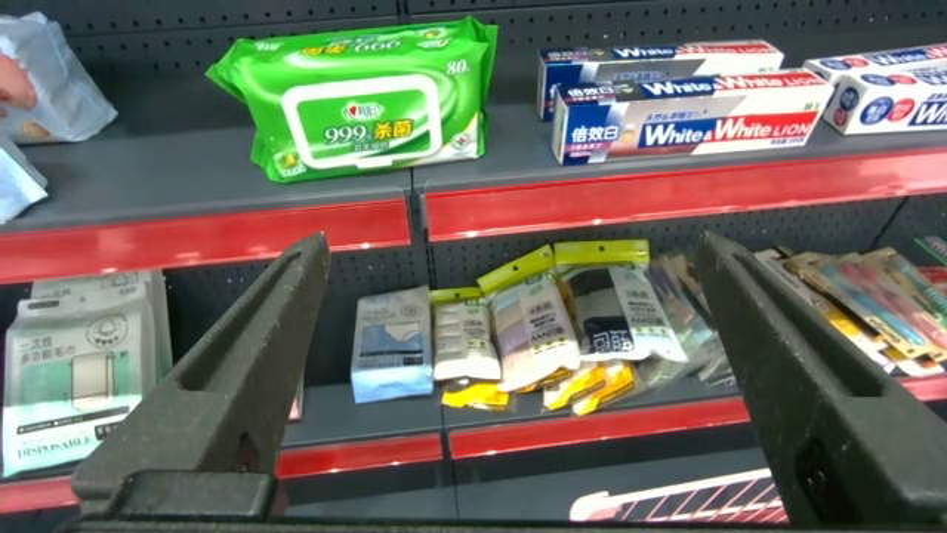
Query: Suppose a sheet of paper hides the photo's right half. Would most of the white pack near (56, 110) be hidden?
Options: yes | no
Result: no
Query: Name the side of the white pack near (56, 110) where the green wipes pack near (363, 98) isn't, right or left.
Options: left | right
Result: left
